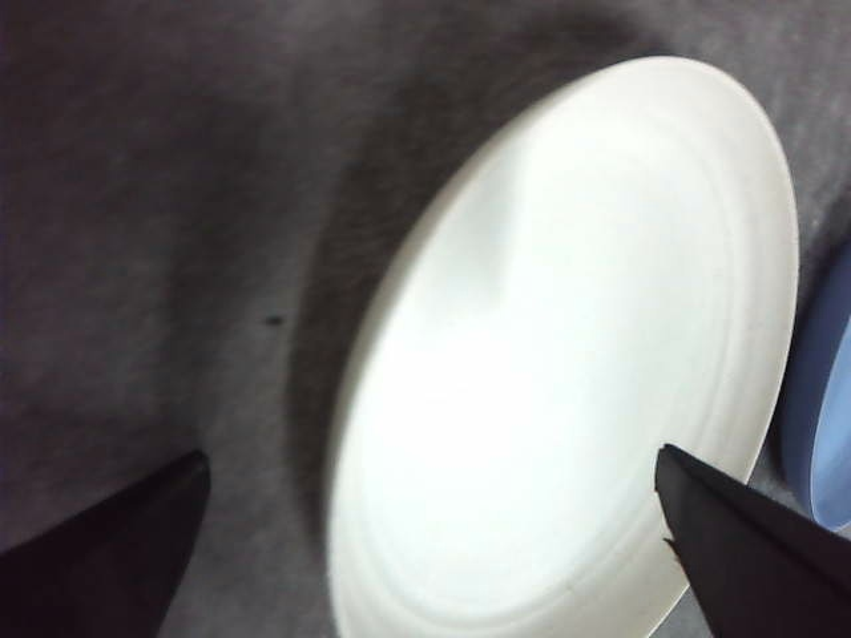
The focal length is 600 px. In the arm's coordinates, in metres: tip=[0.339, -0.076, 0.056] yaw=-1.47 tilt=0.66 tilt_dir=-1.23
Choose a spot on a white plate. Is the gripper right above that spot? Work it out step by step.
White plate: at (583, 309)
Going straight down, the gripper lands at: (360, 418)
Gap right in the image ≈ 0.084 m
Gap up in the image ≈ 0.017 m
Image right, in the arm's axes = (cos(yaw), sin(yaw)) = (cos(-1.47), sin(-1.47)) = (0.101, -0.995)
Image up, in the arm's axes = (-sin(yaw), cos(yaw)) = (0.995, 0.101)
Move = gap right · image right + gap up · image up = 0.084 · (0.101, -0.995) + 0.017 · (0.995, 0.101) = (0.025, -0.082) m
Target = tip + move = (0.339, -0.076) + (0.025, -0.082) = (0.364, -0.158) m
Length of the move = √(0.025² + (-0.082)²) = 0.086 m
Lined up (within 0.02 m)? 0.086 ≥ 0.02, so no
